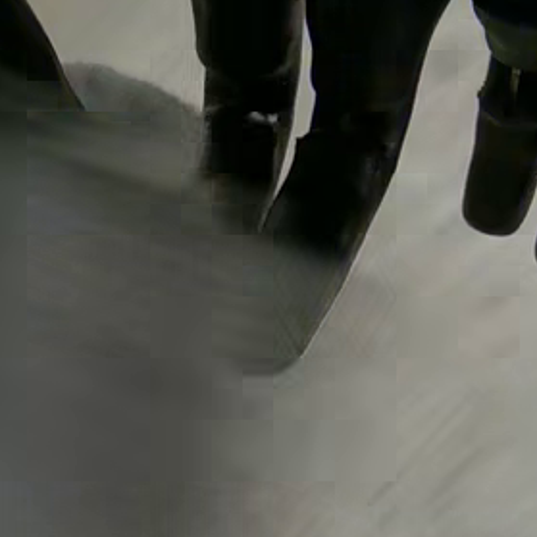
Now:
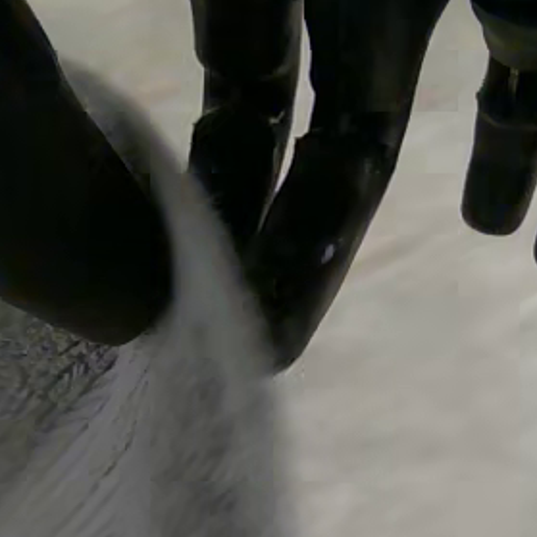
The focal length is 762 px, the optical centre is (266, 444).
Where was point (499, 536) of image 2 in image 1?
[450, 424]
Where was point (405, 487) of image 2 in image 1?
[353, 392]
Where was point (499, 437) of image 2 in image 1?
[439, 331]
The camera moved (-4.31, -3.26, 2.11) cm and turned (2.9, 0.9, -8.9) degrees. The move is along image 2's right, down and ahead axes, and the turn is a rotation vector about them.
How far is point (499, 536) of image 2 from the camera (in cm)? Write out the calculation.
In image 1: (450, 424)
Lens distortion: small
Corrected for the turn = (450, 424) rotated by (-2.9, -0.9, 8.9) degrees = (435, 490)
Disparity in x = 435 - 499 = -64 px
Pixels from centre = 435 - 266 = 169 px
Depth = (focal length * move right - pixels from centre * move ahead) / disparity = (762 * (-4.31) - 169 * 2.11) / (-64) = (-3284.22 - 356.59) / (-64) = -3640.81 / (-64) = 56.9 cm
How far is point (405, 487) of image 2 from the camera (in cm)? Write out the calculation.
In image 1: (353, 392)
Lens distortion: small
Corrected for the turn = (353, 392) rotated by (-2.9, -0.9, 8.9) degrees = (345, 444)
Disparity in x = 345 - 405 = -60 px
Pixels from centre = 345 - 266 = 79 px
Depth = (focal length * move right - pixels from centre * move ahead) / disparity = (762 * (-4.31) - 79 * 2.11) / (-60) = (-3284.22 - 166.69) / (-60) = -3450.91 / (-60) = 57.5 cm
